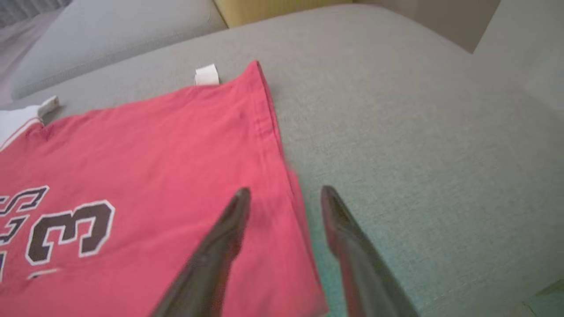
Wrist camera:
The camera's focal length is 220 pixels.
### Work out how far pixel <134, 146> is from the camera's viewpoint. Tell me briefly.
Looking through the camera, pixel <134, 146> is about 204 mm away.

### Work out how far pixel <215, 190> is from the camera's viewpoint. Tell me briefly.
Looking through the camera, pixel <215, 190> is about 169 mm away.

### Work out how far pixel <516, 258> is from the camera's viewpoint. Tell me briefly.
Looking through the camera, pixel <516, 258> is about 129 mm away.

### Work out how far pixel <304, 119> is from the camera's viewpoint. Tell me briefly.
Looking through the camera, pixel <304, 119> is about 209 mm away.

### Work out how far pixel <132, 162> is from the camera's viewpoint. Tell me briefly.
Looking through the camera, pixel <132, 162> is about 195 mm away.

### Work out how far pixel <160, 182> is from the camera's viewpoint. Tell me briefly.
Looking through the camera, pixel <160, 182> is about 181 mm away.

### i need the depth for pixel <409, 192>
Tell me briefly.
The distance from the camera to pixel <409, 192> is 162 mm.

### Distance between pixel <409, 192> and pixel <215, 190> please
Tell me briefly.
The estimated distance from pixel <215, 190> to pixel <409, 192> is 148 mm.

